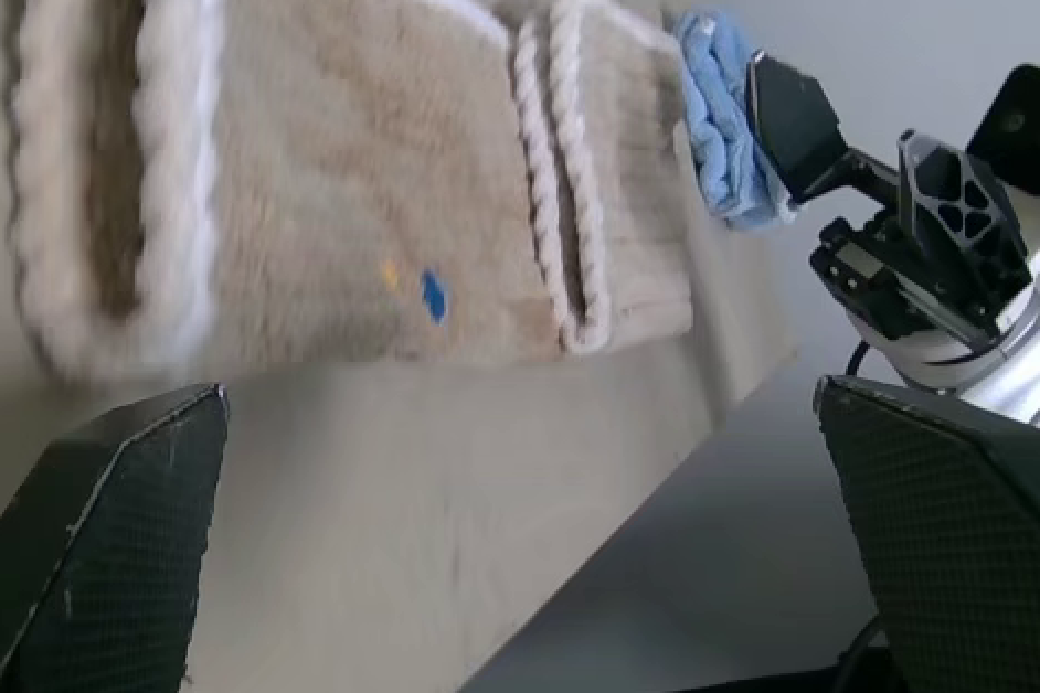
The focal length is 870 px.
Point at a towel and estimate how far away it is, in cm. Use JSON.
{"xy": [740, 184], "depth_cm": 54.5}
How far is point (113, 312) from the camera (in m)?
0.113
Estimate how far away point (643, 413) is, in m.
0.342
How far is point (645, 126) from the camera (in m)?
0.330
